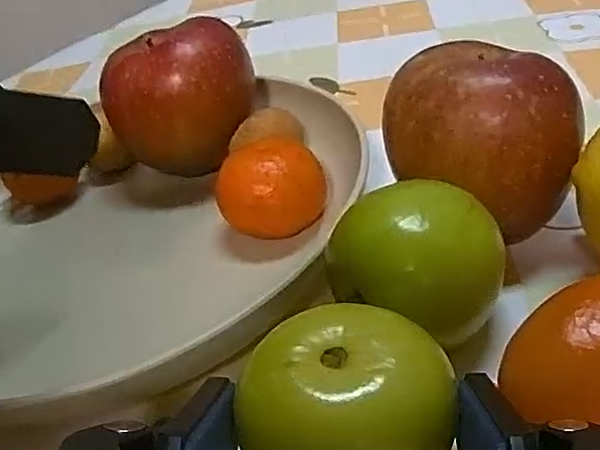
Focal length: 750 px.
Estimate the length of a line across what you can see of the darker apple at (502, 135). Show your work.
Actual size ≈ 6.1 cm
Opposite edges: (397, 73), (569, 175)
Apparent size = √((569 − 397)² + (175 − 73)²) = 200 px
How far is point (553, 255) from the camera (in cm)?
22.8
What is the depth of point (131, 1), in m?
1.230
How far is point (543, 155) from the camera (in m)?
0.207
